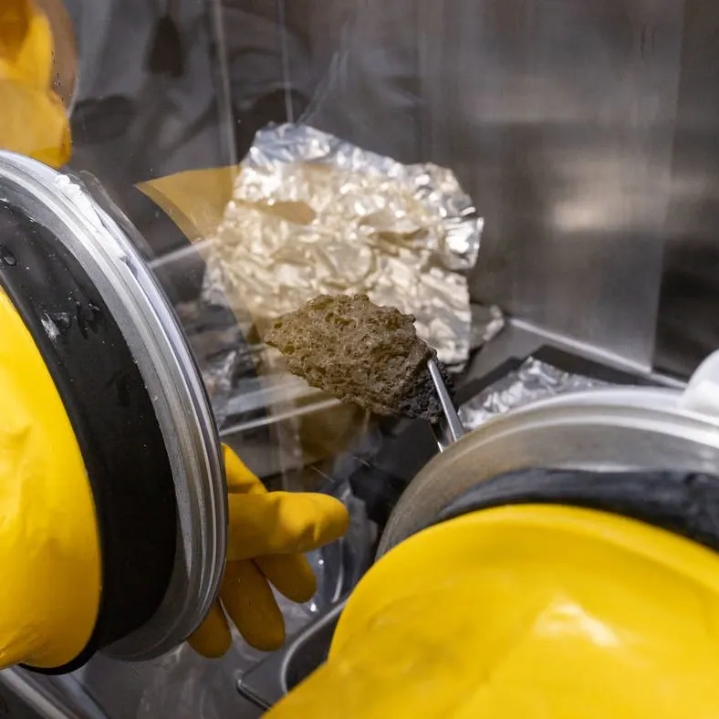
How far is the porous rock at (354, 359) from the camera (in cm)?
45.3
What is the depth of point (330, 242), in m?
0.82
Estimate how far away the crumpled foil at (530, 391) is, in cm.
73.2
